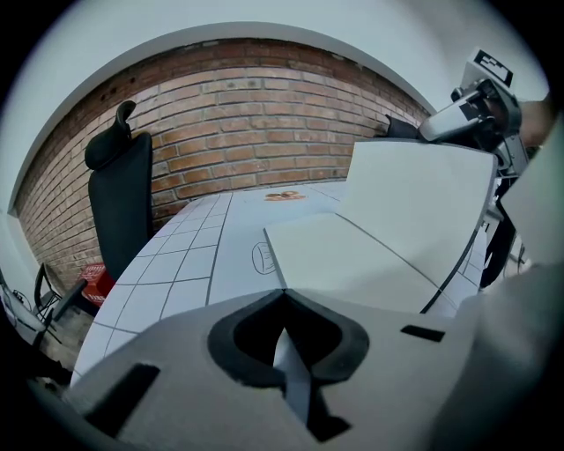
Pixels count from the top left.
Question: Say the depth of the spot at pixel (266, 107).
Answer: 17.4 inches

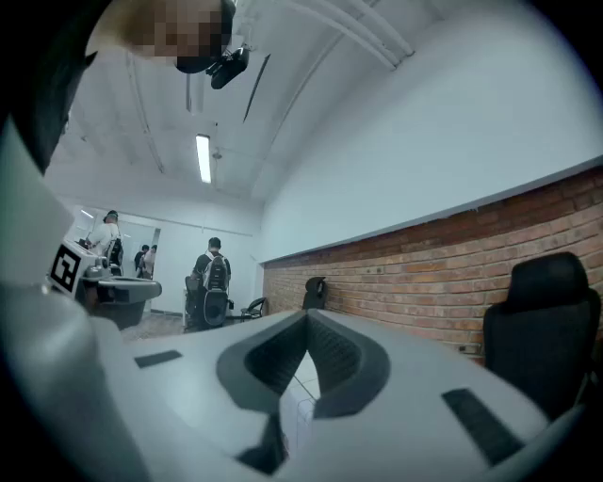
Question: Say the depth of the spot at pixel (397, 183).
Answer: 27.4 inches

